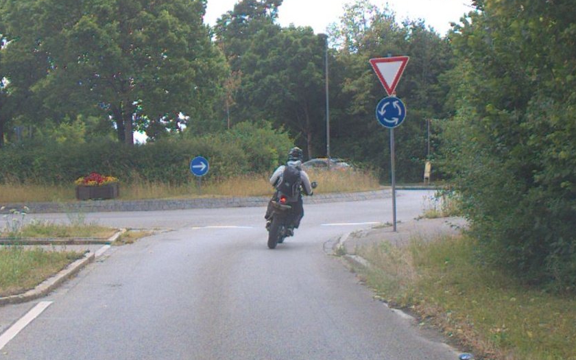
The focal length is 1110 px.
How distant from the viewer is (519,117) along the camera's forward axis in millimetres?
13572

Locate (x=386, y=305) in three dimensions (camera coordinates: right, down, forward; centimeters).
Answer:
(109, 132, 1234)

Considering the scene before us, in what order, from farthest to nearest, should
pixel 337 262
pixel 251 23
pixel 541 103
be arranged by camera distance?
pixel 251 23 > pixel 337 262 > pixel 541 103

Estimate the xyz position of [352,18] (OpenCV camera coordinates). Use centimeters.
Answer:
(390, -926, 6687)

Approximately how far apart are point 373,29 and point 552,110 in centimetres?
5408

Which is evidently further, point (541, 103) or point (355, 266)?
point (355, 266)

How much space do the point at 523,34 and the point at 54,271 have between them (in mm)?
6840

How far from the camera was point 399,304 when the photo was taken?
12191 mm

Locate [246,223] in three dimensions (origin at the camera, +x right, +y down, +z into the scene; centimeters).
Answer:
(-106, 103, 2802)

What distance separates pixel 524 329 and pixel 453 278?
3878 millimetres

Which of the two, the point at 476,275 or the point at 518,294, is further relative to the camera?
the point at 476,275

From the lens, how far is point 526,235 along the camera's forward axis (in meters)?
12.9

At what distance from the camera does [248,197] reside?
115 feet

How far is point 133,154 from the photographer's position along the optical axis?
38.1 meters

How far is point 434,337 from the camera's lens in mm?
10054

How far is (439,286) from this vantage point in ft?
43.4

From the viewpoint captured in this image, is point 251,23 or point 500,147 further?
point 251,23

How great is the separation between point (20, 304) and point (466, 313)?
15.6ft

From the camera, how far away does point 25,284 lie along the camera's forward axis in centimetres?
1323

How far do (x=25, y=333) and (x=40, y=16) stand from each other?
90.7 ft

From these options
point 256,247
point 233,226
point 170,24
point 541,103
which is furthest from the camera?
point 170,24

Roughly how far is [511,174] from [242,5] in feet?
221

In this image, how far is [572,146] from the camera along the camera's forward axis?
11.6 m
